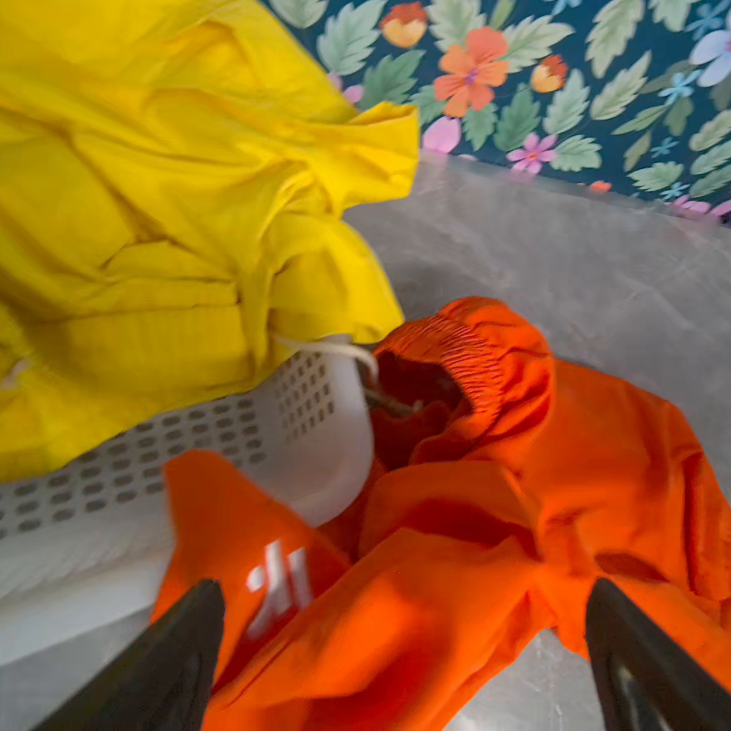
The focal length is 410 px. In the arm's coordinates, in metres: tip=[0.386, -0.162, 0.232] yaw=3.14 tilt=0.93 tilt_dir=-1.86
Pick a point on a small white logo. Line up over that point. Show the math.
Small white logo: pixel (279, 602)
Where the gripper would land: (334, 587)
Offset right in the picture ≈ -0.021 m
Offset up in the picture ≈ -0.004 m
Picture right, in the arm's axes = (cos(yaw), sin(yaw)) = (cos(3.14), sin(3.14)) = (-1.000, 0.002)
Picture up, in the arm's axes = (-sin(yaw), cos(yaw)) = (-0.002, -1.000)
Move = offset right × picture right + offset up × picture up = -0.021 × (-1.000, 0.002) + (-0.004) × (-0.002, -1.000) = (0.021, 0.004) m
New position = tip + move = (0.386, -0.162) + (0.021, 0.004) = (0.407, -0.158) m
Distance to move = √(0.021² + 0.004²) = 0.021 m
Lined up before the move (within 0.02 m)? 0.021 ≥ 0.02, so no
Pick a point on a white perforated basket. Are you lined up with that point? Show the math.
White perforated basket: pixel (55, 536)
Where the gripper would land: (334, 587)
Offset right in the picture ≈ -0.139 m
Offset up in the picture ≈ 0.022 m
Picture right, in the arm's axes = (cos(yaw), sin(yaw)) = (cos(3.14), sin(3.14)) = (-1.000, 0.002)
Picture up, in the arm's axes = (-sin(yaw), cos(yaw)) = (-0.002, -1.000)
Move = offset right × picture right + offset up × picture up = -0.139 × (-1.000, 0.002) + 0.022 × (-0.002, -1.000) = (0.139, -0.022) m
New position = tip + move = (0.386, -0.162) + (0.139, -0.022) = (0.525, -0.184) m
Distance to move = √(0.139² + (-0.022)²) = 0.141 m
Lined up (within 0.02 m)? 0.141 ≥ 0.02, so no
